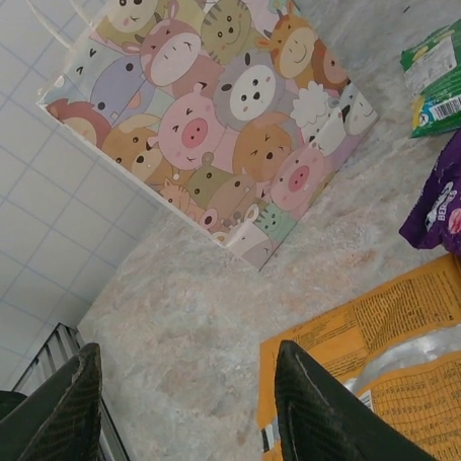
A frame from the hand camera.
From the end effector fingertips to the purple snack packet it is 24.5 centimeters.
